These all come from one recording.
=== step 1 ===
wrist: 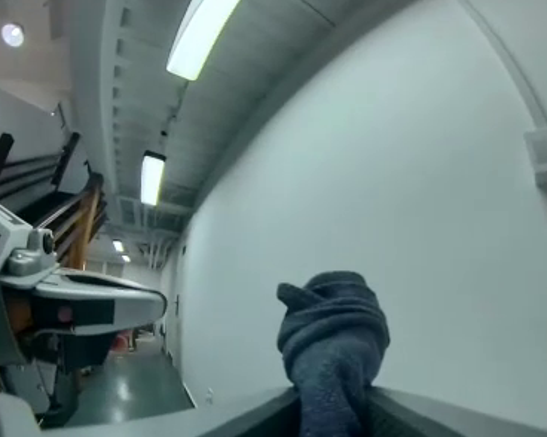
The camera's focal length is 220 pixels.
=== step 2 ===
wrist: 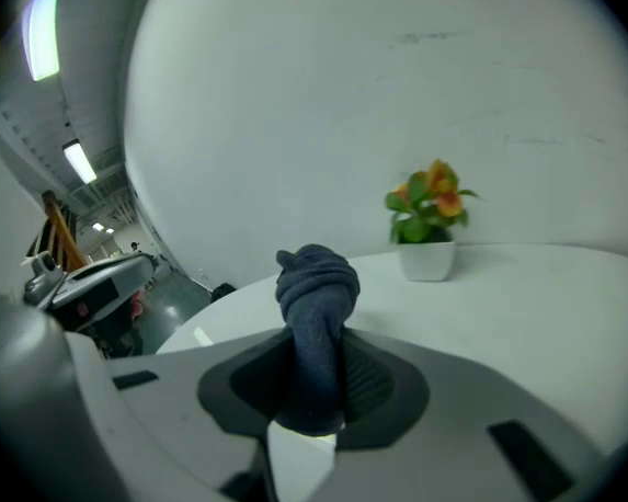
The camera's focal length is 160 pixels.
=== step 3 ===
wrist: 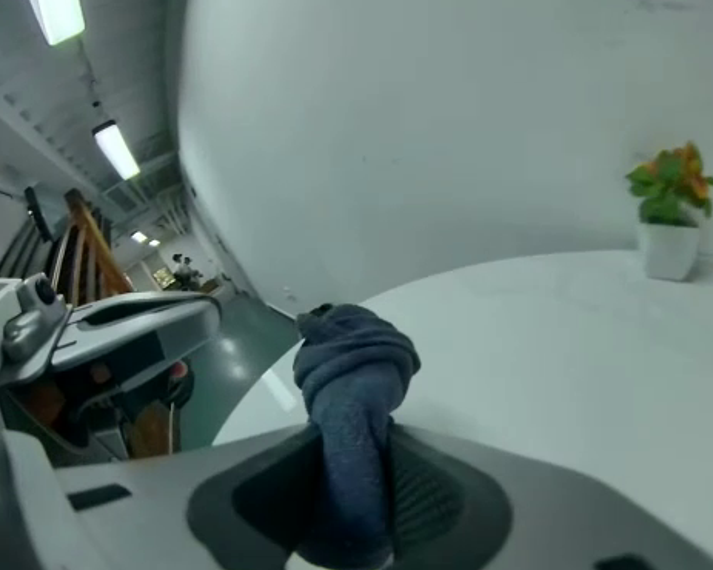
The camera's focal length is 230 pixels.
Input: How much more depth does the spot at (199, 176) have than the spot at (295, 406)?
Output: 1.7 m behind.
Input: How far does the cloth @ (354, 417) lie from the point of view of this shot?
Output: I'd say 0.1 m.
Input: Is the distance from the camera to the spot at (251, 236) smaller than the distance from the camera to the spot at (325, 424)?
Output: nope
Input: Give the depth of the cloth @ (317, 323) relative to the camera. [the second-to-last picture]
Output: It's 0.1 m away.
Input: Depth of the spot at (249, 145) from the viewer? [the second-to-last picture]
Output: That's 0.3 m.
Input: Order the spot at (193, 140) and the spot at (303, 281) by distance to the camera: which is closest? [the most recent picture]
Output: Going with the spot at (303, 281).
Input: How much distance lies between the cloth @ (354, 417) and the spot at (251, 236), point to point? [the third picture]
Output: Just about 1.8 m.
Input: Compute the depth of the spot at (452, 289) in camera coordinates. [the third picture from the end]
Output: The spot at (452, 289) sits about 0.3 m away.
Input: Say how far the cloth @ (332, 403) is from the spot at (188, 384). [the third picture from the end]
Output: roughly 2.6 m
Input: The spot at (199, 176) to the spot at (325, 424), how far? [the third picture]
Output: About 2.7 m apart.
